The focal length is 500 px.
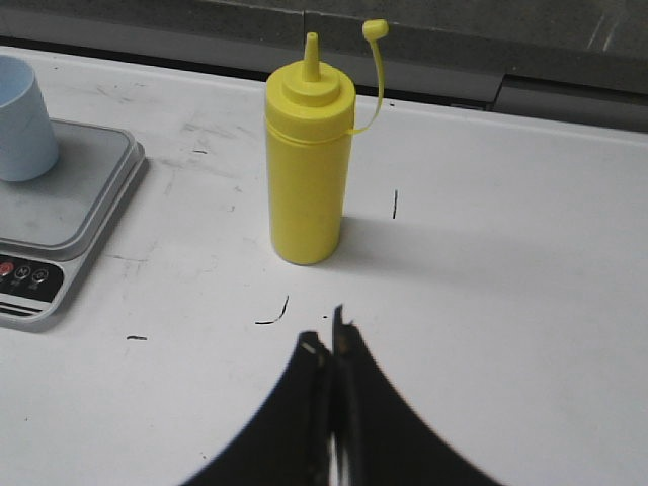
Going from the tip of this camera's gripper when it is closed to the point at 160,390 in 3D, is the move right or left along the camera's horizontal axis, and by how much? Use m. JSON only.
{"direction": "left", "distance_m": 0.120}

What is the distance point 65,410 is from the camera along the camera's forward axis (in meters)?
0.353

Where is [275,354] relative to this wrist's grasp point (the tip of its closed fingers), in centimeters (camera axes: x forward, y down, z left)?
(27.2, 6.4, 3.8)

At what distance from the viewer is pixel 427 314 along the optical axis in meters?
0.417

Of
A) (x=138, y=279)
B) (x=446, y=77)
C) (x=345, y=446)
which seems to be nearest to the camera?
(x=345, y=446)

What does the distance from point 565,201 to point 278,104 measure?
33.0 centimetres

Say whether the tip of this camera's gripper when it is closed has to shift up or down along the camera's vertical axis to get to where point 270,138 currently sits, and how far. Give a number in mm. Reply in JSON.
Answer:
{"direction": "up", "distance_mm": 96}

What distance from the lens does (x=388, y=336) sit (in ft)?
1.321

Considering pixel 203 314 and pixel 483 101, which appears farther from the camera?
pixel 483 101

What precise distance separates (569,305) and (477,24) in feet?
0.976

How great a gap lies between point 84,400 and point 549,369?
13.68 inches

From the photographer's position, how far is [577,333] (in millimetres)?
411

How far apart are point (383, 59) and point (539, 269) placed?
0.278m

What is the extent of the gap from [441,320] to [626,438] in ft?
0.493

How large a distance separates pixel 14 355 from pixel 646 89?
634mm

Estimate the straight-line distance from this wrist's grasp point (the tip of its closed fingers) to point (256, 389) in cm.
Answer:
27.3

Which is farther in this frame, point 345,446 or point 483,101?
point 483,101

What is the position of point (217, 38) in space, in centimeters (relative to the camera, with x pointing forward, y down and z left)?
(56.9, -21.8, 11.8)

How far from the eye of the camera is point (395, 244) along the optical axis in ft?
1.512

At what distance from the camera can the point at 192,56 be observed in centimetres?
59.6

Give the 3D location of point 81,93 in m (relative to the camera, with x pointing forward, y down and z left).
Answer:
(0.568, -0.155, 0.270)

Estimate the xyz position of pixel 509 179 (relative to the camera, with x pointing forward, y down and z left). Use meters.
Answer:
(0.519, -0.054, -0.196)

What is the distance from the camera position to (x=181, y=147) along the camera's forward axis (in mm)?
523

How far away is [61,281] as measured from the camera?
0.391 metres

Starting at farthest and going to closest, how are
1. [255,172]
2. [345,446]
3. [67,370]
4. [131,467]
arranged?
[255,172] → [67,370] → [131,467] → [345,446]

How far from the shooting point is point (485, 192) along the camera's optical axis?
507 mm

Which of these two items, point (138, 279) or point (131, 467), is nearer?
point (131, 467)
